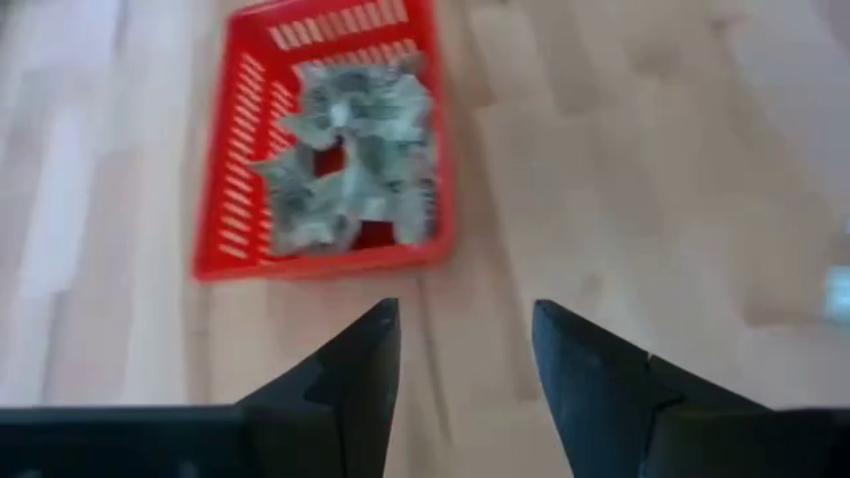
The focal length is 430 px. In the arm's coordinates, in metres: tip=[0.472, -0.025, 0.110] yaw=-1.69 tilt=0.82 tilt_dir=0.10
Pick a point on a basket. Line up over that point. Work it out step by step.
Basket: pixel (218, 211)
Going straight down, the gripper lands at: (500, 374)
Offset right in the picture ≈ -0.118 m
Offset up in the picture ≈ 0.068 m
Picture right, in the arm's axes = (cos(yaw), sin(yaw)) = (cos(-1.69), sin(-1.69)) = (-0.119, -0.993)
Picture up, in the arm's axes = (-sin(yaw), cos(yaw)) = (0.993, -0.119)
Move = offset right × picture right + offset up × picture up = -0.118 × (-0.119, -0.993) + 0.068 × (0.993, -0.119) = (0.082, 0.109) m
New position = tip + move = (0.472, -0.025) + (0.082, 0.109) = (0.554, 0.084) m
Length of the move = √(0.082² + 0.109²) = 0.136 m
Lined up to begin with (within 0.02 m)? 0.136 ≥ 0.02, so no
